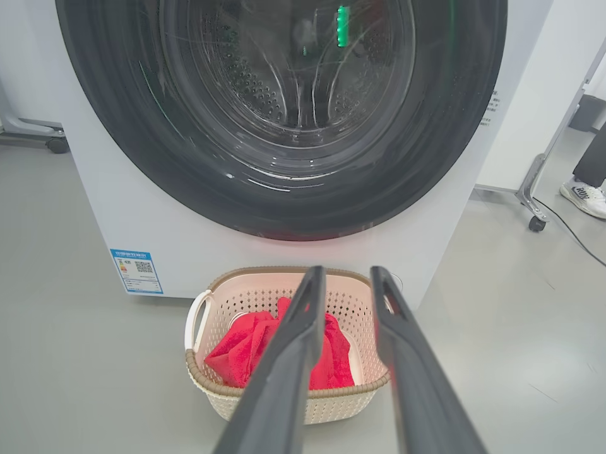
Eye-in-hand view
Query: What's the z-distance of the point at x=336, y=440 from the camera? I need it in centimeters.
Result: 46.4 centimeters
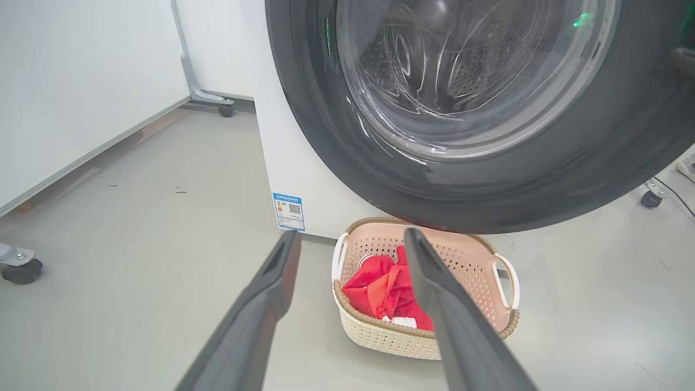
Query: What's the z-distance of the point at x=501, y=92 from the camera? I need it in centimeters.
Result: 39.1 centimeters
